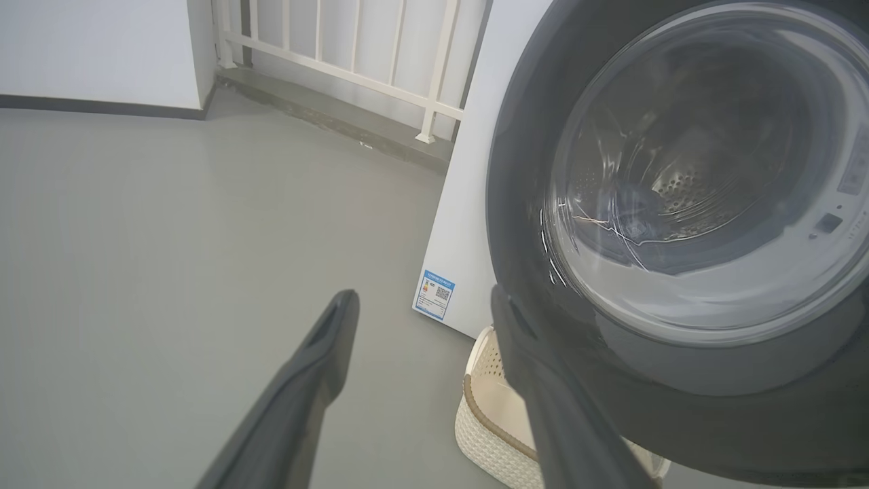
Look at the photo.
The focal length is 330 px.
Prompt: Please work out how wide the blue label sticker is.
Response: 6.6 cm

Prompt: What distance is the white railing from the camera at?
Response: 121.5 cm

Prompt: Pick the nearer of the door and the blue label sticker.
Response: The door

